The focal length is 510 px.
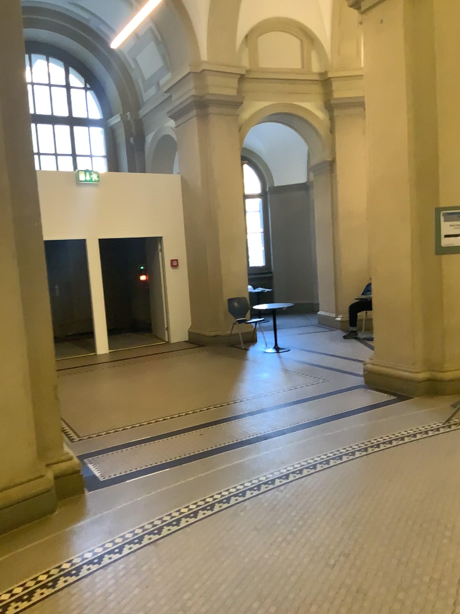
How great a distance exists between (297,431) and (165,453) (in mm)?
1133

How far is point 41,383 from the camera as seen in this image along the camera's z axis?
10.9ft

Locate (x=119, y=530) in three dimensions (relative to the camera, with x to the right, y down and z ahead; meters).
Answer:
(-0.63, 1.32, 2.93)

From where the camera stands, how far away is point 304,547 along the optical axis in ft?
8.68

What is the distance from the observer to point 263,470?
3.62 m

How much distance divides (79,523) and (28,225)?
187 centimetres

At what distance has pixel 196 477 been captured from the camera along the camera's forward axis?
11.7ft

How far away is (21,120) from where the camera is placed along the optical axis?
331 centimetres

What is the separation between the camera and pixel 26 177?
330cm

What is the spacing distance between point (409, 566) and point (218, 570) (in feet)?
3.03

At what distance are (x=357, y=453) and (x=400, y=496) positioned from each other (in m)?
0.70

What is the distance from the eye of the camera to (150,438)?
436 centimetres

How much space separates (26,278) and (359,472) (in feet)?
8.35

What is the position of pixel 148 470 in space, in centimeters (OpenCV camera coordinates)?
(-59, 123, 370)

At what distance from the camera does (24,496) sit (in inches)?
122

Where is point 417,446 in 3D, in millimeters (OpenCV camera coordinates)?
(1430, 1109, 3873)

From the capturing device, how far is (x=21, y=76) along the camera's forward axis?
3.34 metres
